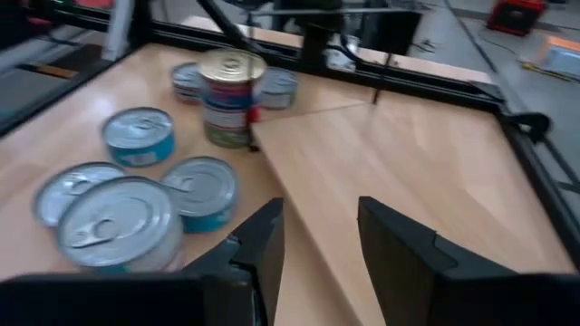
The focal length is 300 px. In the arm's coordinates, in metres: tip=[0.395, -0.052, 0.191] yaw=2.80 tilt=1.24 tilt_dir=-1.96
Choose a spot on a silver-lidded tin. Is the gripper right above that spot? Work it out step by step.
Silver-lidded tin: pixel (67, 185)
Going straight down, the gripper lands: below the picture
Gap right in the picture ≈ -0.218 m
Gap up in the picture ≈ 0.144 m
Picture right, in the arm's axes = (cos(yaw), sin(yaw)) = (cos(2.80), sin(2.80)) = (-0.942, 0.335)
Picture up, in the arm's axes = (-sin(yaw), cos(yaw)) = (-0.335, -0.942)
Move = gap right · picture right + gap up · picture up = -0.218 · (-0.942, 0.335) + 0.144 · (-0.335, -0.942) = (0.157, -0.209) m
Target = tip + move = (0.395, -0.052) + (0.157, -0.209) = (0.552, -0.261) m
Distance to move = √(0.157² + (-0.209)²) = 0.261 m
Lined up (within 0.02 m)? 0.261 ≥ 0.02, so no
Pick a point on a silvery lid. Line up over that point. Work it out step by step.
Silvery lid: pixel (200, 179)
Going straight down, the gripper lands: below the picture
Gap right in the picture ≈ -0.085 m
Gap up in the picture ≈ 0.165 m
Picture right, in the arm's axes = (cos(yaw), sin(yaw)) = (cos(2.80), sin(2.80)) = (-0.942, 0.335)
Picture up, in the arm's axes = (-sin(yaw), cos(yaw)) = (-0.335, -0.942)
Move = gap right · picture right + gap up · picture up = -0.085 · (-0.942, 0.335) + 0.165 · (-0.335, -0.942) = (0.025, -0.184) m
Target = tip + move = (0.395, -0.052) + (0.025, -0.184) = (0.420, -0.236) m
Distance to move = √(0.025² + (-0.184)²) = 0.186 m
Lined up to begin with (within 0.02 m)? 0.186 ≥ 0.02, so no
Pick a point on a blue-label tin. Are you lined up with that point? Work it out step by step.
Blue-label tin: pixel (138, 129)
Going straight down, the gripper lands: below the picture
Gap right in the picture ≈ -0.184 m
Gap up in the picture ≈ 0.245 m
Picture right, in the arm's axes = (cos(yaw), sin(yaw)) = (cos(2.80), sin(2.80)) = (-0.942, 0.335)
Picture up, in the arm's axes = (-sin(yaw), cos(yaw)) = (-0.335, -0.942)
Move = gap right · picture right + gap up · picture up = -0.184 · (-0.942, 0.335) + 0.245 · (-0.335, -0.942) = (0.091, -0.292) m
Target = tip + move = (0.395, -0.052) + (0.091, -0.292) = (0.486, -0.344) m
Distance to move = √(0.091² + (-0.292)²) = 0.306 m
Lined up (within 0.02 m)? 0.306 ≥ 0.02, so no
